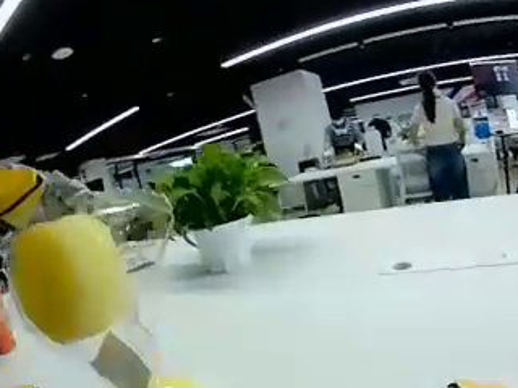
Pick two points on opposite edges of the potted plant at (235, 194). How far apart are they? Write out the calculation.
Real size ≈ 29.1 cm
Opposite edges: (185, 236), (272, 165)
Size in pixels = sqrt((272 - 185)^2 + (236 - 165)^2) = 112 px
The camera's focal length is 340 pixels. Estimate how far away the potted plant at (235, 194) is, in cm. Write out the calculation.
Depth = focal length * real size / size in pixels = 340 * 29.1 / 112 = 88.3 cm
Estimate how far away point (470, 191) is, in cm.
261.1
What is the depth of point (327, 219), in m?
1.20
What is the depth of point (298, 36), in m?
3.66
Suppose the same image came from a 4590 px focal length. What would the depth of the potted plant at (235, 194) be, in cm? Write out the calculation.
Depth = focal length * real size / size in pixels = 4590 * 29.1 / 112 = 1192.6 cm
